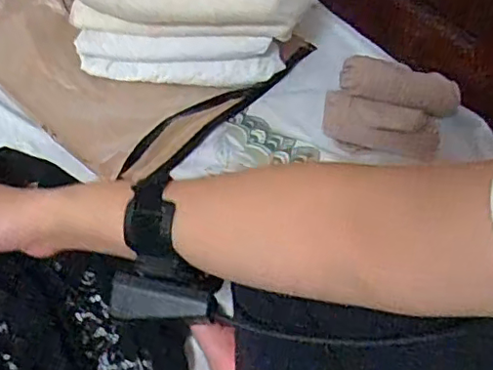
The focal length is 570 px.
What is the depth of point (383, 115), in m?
0.57
